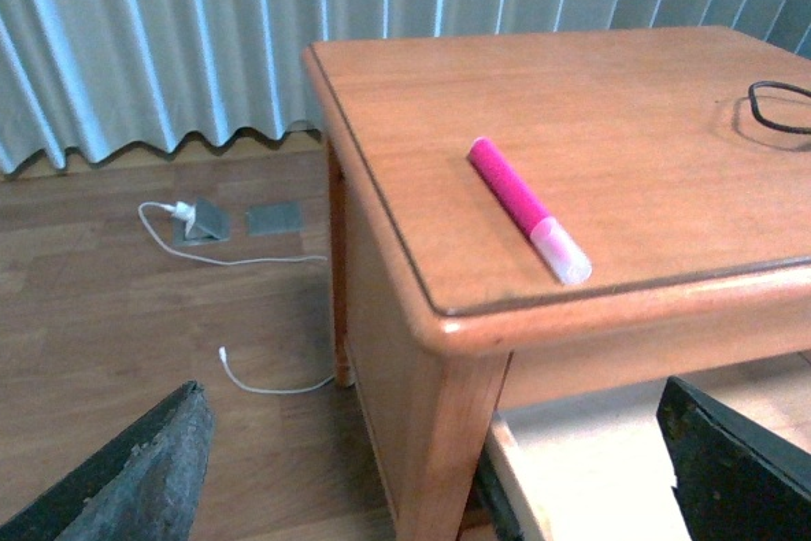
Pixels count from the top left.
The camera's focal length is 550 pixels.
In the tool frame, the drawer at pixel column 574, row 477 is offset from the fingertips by 14.6 centimeters right, 25.8 centimeters down and 21.3 centimeters forward.
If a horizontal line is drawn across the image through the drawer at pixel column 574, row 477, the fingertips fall above it.
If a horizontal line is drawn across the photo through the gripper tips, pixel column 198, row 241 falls above it.
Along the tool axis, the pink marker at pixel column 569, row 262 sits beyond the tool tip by 16.1 centimeters.
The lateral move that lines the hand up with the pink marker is 8.7 centimeters right.
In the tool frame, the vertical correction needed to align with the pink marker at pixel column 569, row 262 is 4.9 centimeters down.
